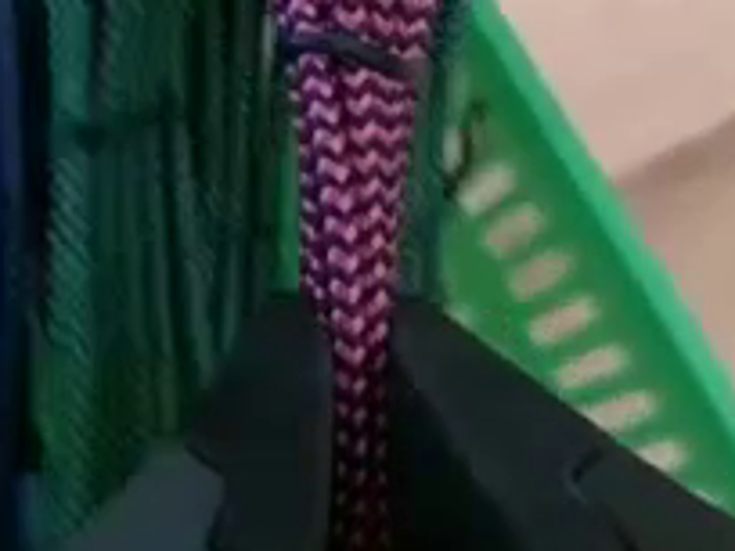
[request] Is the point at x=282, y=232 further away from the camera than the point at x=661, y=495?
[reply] yes
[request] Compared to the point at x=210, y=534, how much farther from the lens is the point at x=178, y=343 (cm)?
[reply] about 6cm
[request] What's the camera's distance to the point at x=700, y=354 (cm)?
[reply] about 15cm
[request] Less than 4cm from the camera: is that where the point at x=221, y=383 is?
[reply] no
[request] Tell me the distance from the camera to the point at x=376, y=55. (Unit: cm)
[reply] about 10cm
